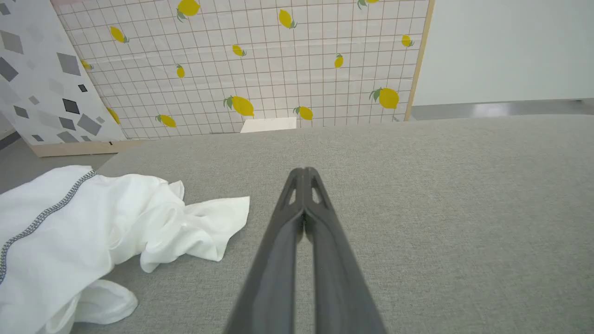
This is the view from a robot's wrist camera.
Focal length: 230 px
- How far does pixel (413, 73) sit from pixel (524, 88)?
[a] 128.1 in
[b] 27.3 in
[c] 59.1 in
- [b] 27.3 in
- How far from the camera would you say pixel (335, 63) is?
[a] 32.8 in
[b] 19.3 in
[c] 11.4 in
[d] 6.7 in
- [a] 32.8 in
- How far apart are pixel (291, 69) and pixel (457, 70) in real space, point to point?
[a] 13.8 in
[b] 30.3 in
- [b] 30.3 in
- Which is closer: pixel (524, 88), pixel (413, 73)?
[a] pixel (413, 73)
[b] pixel (524, 88)
- [a] pixel (413, 73)
- Which is nearer to the camera, would you say: pixel (291, 69) or pixel (457, 70)?
[a] pixel (457, 70)
[b] pixel (291, 69)
- [b] pixel (291, 69)
- Please determine how far apart pixel (335, 63) and pixel (461, 111) are.
[a] 29.7 in
[b] 58.3 in
- [a] 29.7 in
